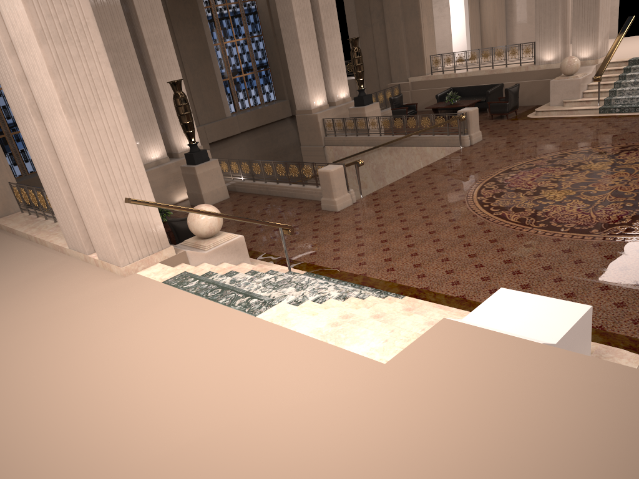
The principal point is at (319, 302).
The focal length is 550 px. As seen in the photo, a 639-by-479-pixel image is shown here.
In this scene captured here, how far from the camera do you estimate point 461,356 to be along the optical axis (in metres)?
3.96

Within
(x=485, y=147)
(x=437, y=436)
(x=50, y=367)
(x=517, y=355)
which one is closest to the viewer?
(x=437, y=436)

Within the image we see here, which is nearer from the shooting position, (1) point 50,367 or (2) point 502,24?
(1) point 50,367

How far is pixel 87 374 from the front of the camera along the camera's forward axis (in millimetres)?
4763

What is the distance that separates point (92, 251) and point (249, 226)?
3.94 m

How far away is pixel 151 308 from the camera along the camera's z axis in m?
5.78

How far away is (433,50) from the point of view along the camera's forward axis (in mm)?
18888

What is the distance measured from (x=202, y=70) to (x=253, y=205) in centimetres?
1152

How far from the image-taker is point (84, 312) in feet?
19.7

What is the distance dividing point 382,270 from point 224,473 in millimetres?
5011

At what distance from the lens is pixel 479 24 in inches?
850

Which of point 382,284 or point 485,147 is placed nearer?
point 382,284

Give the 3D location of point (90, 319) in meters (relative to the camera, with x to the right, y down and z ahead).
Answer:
(-2.42, 0.17, 5.83)

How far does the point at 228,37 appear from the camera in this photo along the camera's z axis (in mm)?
22318

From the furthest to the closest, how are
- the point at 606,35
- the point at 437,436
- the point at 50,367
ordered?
the point at 606,35 → the point at 50,367 → the point at 437,436

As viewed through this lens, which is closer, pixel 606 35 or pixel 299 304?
pixel 299 304

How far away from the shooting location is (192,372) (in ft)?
14.6

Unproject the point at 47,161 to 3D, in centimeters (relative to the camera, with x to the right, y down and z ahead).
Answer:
(-345, -179, 697)

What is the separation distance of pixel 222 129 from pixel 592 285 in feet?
59.9

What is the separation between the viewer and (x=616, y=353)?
4.98 meters

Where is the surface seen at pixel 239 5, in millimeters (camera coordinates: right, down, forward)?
(-3261, -12094, 22355)

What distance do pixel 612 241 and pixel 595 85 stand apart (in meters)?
9.29

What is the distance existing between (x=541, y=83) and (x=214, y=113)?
1220 centimetres
